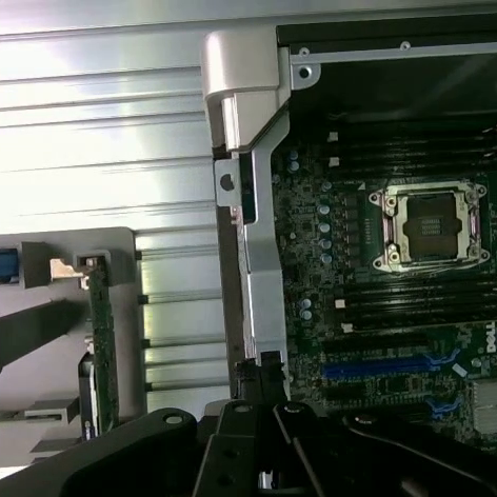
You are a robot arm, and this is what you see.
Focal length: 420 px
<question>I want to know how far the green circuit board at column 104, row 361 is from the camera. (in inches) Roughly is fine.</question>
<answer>12</answer>
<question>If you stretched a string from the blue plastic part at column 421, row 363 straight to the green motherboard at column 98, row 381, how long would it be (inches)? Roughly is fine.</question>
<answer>10</answer>
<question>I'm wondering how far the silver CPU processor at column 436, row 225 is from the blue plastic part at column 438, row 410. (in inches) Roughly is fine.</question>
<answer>6</answer>
